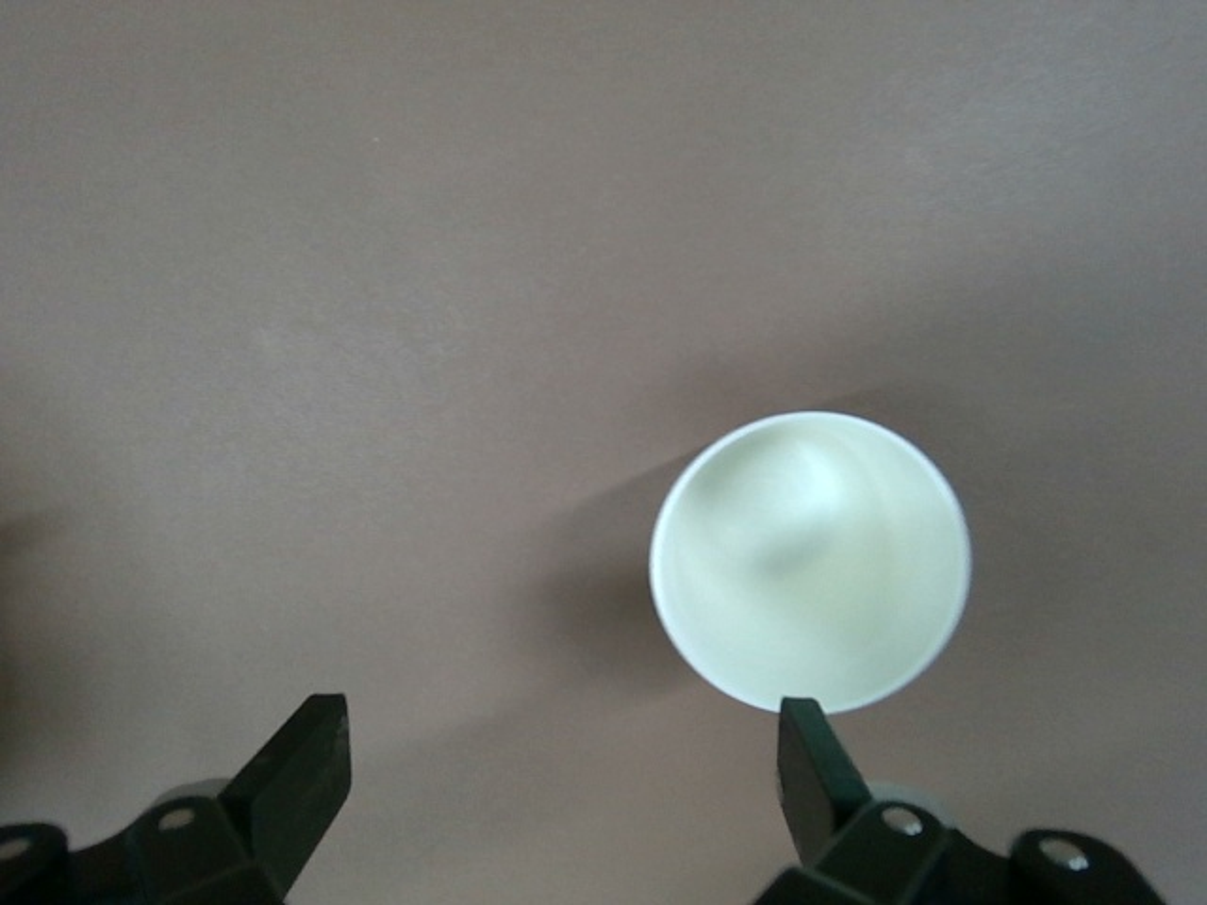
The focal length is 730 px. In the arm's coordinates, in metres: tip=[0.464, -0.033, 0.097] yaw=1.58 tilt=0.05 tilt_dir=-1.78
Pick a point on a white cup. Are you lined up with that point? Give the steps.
White cup: at (811, 555)
Where the gripper would land: (595, 607)
Error right in the image ≈ 0.078 m
Error up in the image ≈ 0.019 m
Image right, in the arm's axes = (cos(yaw), sin(yaw)) = (cos(1.58), sin(1.58)) = (-0.009, 1.000)
Image up, in the arm's axes = (-sin(yaw), cos(yaw)) = (-1.000, -0.009)
Move = error right · image right + error up · image up = 0.078 · (-0.009, 1.000) + 0.019 · (-1.000, -0.009) = (-0.020, 0.078) m
New position = tip + move = (0.464, -0.033) + (-0.020, 0.078) = (0.444, 0.045) m
Distance to move = √((-0.020)² + 0.078²) = 0.081 m
Lined up (within 0.02 m)? 0.081 ≥ 0.02, so no
